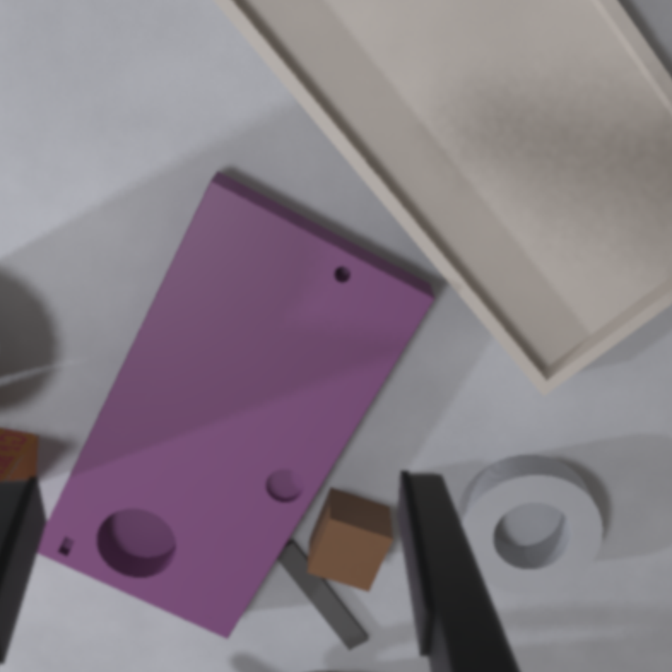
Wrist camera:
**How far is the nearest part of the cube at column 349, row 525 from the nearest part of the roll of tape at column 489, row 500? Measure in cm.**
Approx. 2.9 centimetres

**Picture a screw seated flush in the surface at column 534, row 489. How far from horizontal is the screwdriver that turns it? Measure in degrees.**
Approx. 90 deg

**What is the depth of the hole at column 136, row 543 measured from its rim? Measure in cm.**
Approx. 1.7 centimetres

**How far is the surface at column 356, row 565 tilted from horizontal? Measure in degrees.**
Approx. 0 deg

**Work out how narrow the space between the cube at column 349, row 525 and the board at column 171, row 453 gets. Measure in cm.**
Approx. 0.8 centimetres

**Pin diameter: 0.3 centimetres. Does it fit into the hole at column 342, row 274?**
Yes

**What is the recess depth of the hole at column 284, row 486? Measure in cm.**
Approx. 0.5 centimetres

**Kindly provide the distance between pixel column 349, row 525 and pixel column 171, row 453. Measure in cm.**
Approx. 7.7 centimetres

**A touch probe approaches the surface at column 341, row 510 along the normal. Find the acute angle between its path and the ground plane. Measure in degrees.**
Approx. 0 deg

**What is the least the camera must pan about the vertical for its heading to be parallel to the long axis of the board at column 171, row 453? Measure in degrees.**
Approx. 28 deg

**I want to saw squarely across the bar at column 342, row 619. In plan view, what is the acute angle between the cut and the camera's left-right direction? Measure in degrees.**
Approx. 34 deg

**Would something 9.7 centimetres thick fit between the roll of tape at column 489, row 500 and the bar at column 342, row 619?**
No

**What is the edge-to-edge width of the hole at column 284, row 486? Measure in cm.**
Approx. 1.6 centimetres

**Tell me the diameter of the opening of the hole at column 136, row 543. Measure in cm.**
Approx. 3.4 centimetres

